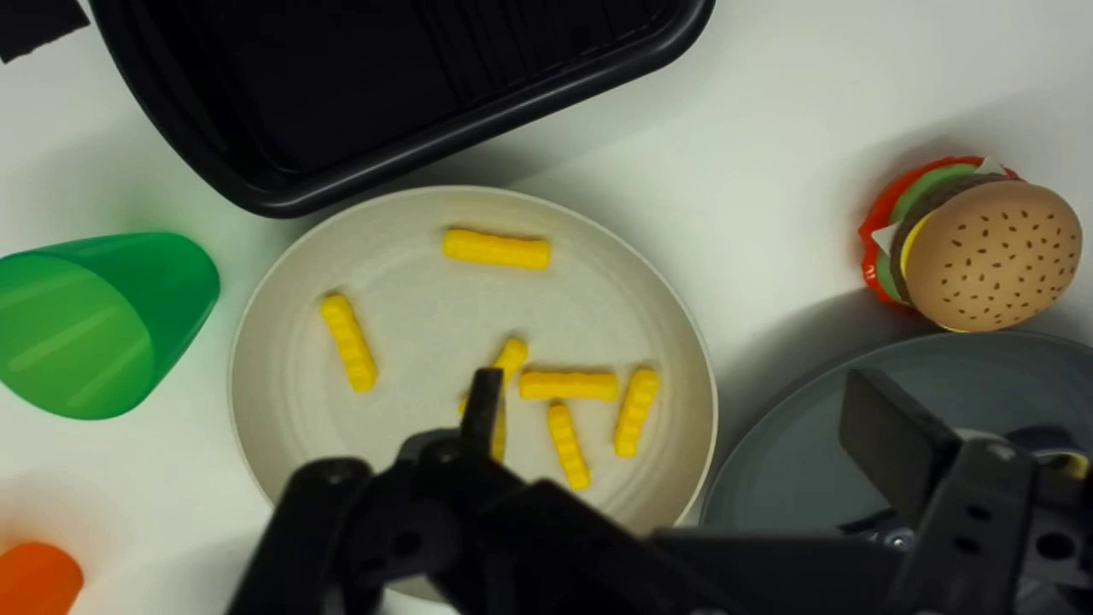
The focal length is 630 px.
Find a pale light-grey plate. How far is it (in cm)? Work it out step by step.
Pixel: (410, 315)
Edge pixels: (238, 331), (711, 373)
Apparent size = √((711 − 238)² + (373 − 331)²) = 475 px
Actual size ≈ 24.0 cm
Distance = focal length × actual size ÷ apparent size = 630 × 24.0 ÷ 475 = 31.8 cm
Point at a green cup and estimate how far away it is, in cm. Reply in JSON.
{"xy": [111, 325], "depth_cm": 31.7}
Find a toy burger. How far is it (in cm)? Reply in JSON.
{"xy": [990, 255], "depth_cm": 25.1}
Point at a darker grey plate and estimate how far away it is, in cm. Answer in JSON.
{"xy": [795, 469], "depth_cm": 36.1}
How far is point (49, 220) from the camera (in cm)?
32.4
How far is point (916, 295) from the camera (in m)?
0.272
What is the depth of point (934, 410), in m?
0.343
